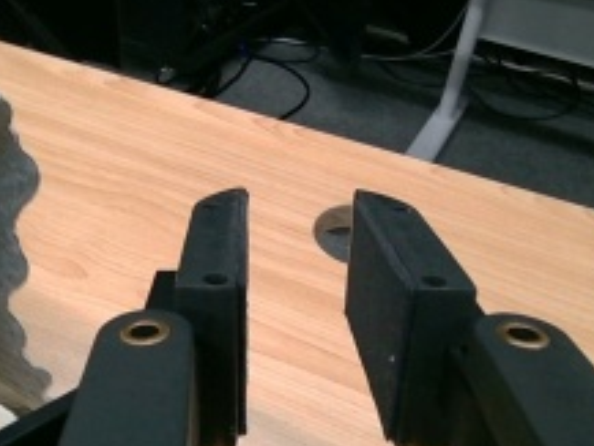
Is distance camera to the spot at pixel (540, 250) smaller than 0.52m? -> yes
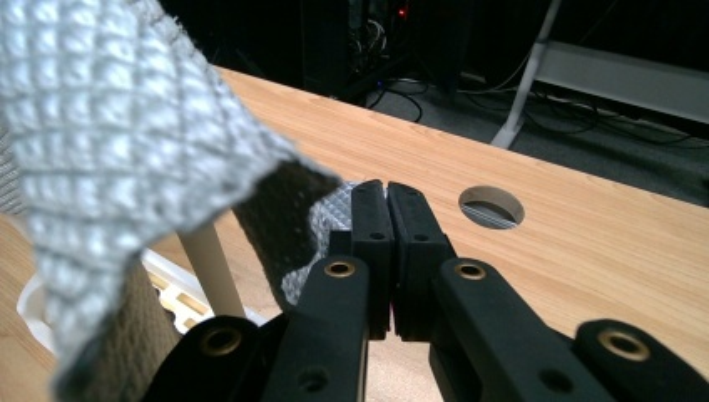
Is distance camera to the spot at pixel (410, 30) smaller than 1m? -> no
